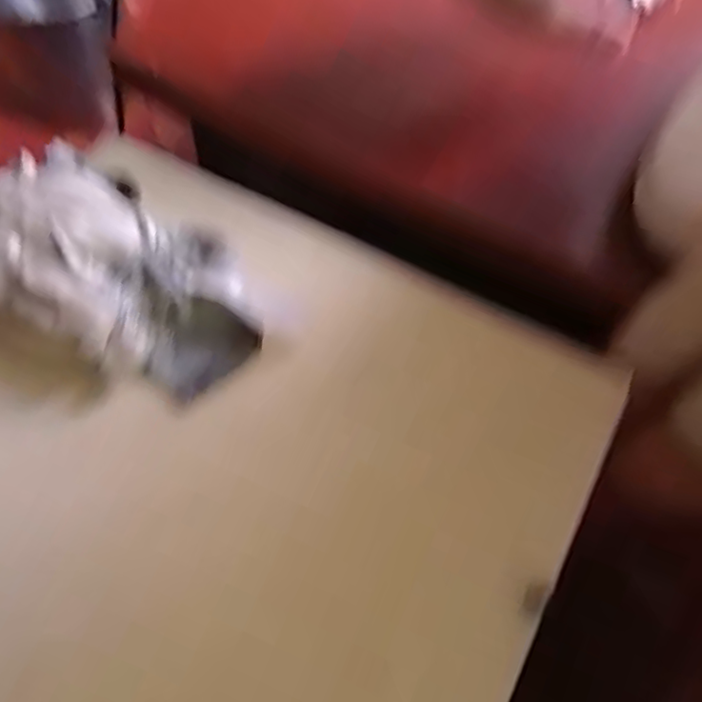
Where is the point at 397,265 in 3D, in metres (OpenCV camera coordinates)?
(0.028, -0.054, 0.410)

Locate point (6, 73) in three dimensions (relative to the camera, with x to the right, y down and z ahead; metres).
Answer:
(-0.913, -0.727, 1.649)

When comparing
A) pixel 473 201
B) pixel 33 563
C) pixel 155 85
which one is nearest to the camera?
pixel 33 563

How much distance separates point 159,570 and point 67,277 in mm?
201

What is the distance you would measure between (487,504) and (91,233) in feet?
0.970

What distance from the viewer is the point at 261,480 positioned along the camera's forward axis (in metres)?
0.436

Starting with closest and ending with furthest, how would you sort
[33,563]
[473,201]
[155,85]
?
[33,563] < [155,85] < [473,201]

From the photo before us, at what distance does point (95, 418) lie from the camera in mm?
348

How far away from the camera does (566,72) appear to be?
39.1 centimetres

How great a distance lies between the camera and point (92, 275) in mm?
337

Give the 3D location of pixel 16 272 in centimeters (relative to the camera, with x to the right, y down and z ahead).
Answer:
(-18.4, -4.2, 33.5)

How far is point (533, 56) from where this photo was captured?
0.389 meters

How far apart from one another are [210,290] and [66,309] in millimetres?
80

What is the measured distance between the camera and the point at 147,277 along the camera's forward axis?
35.4 centimetres

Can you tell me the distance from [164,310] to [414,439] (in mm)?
182

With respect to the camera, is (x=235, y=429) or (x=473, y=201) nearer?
(x=235, y=429)

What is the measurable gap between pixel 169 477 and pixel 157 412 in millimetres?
49

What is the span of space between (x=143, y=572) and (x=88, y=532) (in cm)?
6.0

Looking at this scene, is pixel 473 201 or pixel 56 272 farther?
pixel 473 201

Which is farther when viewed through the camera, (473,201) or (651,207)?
(473,201)

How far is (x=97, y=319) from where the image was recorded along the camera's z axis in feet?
1.096

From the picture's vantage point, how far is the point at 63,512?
33.7 cm

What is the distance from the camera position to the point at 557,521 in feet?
1.325
